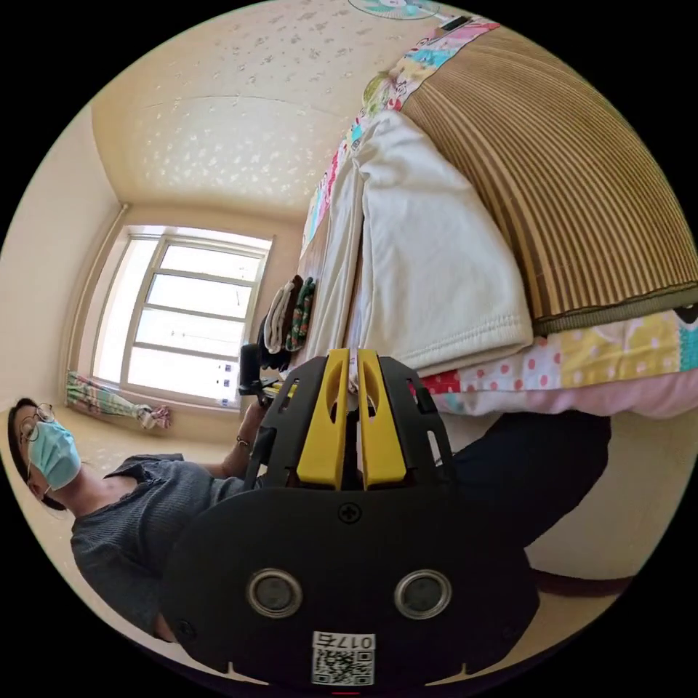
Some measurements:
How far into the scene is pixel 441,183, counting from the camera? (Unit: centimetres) Roughly 20.6cm
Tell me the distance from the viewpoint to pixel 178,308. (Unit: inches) Roughly 60.7in
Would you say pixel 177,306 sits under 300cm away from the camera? Yes
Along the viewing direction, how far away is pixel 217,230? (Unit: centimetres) Roughly 154.0cm
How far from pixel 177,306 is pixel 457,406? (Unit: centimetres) Roughly 229.1cm
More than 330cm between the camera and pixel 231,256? No
